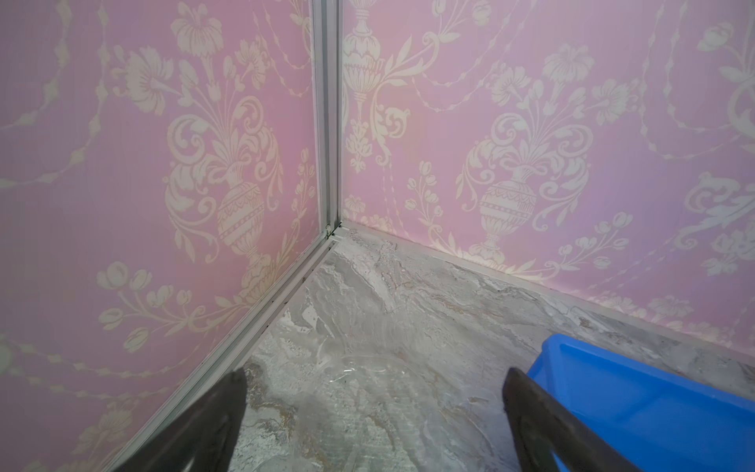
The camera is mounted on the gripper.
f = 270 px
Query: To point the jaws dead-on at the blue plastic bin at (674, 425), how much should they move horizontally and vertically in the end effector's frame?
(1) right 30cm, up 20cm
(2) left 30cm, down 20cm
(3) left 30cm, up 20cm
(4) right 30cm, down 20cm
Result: 4
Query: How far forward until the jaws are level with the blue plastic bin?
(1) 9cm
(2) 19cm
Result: 1
